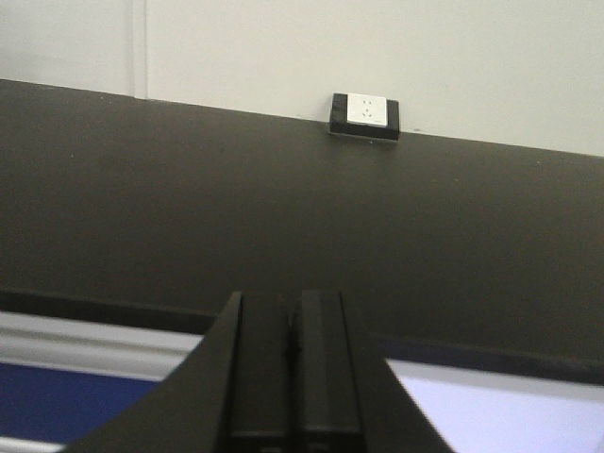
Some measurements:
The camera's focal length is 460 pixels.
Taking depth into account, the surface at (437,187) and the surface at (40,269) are 58.2 centimetres apart.
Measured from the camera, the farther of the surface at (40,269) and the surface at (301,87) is the surface at (301,87).
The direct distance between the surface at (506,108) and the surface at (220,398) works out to 112.7 centimetres.
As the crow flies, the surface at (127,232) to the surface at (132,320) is 12.9 centimetres.
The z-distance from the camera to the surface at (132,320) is 41.1 centimetres.
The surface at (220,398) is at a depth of 7.5 centimetres.
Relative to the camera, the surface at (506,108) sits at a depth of 105.7 centimetres.
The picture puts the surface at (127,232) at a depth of 51.1 centimetres.
